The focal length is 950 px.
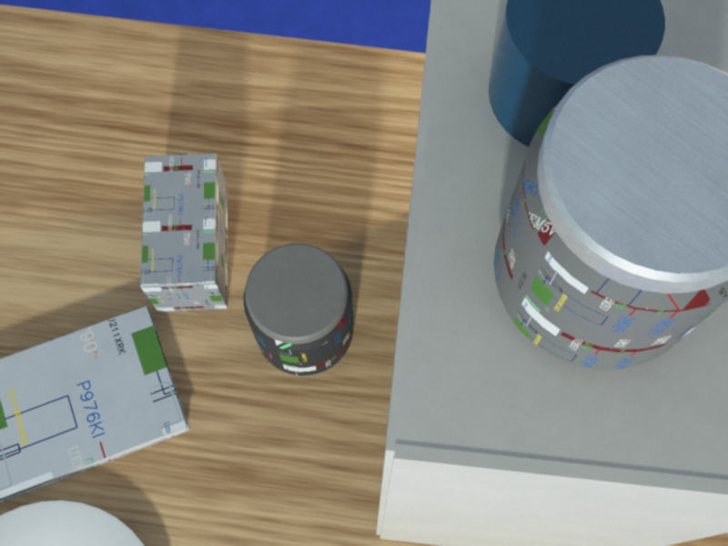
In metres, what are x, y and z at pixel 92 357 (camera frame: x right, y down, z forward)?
(-0.239, 0.074, 0.836)

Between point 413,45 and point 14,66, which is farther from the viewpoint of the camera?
point 413,45

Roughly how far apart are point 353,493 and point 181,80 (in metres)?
0.440

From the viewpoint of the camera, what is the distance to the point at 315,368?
82.0cm

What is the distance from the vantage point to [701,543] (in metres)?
0.797

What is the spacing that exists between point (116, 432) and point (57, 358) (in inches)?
3.43

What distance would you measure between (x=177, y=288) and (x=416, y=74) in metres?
0.331

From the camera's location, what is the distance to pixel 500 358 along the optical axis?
0.390 metres

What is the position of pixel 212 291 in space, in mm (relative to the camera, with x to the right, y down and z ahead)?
(-131, 16, 819)

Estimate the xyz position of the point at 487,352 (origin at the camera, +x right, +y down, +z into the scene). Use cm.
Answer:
(5.1, 3.3, 39.1)

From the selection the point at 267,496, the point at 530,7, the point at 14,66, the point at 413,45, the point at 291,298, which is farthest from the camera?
the point at 413,45

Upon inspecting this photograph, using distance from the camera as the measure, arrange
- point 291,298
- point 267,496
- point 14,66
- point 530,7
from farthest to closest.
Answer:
point 14,66 > point 267,496 > point 291,298 > point 530,7

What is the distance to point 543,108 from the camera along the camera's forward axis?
39.0 cm

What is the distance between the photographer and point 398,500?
517 mm

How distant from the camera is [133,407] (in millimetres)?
821

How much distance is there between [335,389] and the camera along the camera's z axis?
0.842 metres

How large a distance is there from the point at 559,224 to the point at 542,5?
11.9cm

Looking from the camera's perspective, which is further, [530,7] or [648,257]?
[530,7]

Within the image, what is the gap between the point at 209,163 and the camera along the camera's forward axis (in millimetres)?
835

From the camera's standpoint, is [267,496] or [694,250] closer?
[694,250]

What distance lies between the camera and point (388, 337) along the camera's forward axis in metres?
0.858

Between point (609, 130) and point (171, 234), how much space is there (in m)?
0.563

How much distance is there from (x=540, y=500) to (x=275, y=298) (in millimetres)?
350
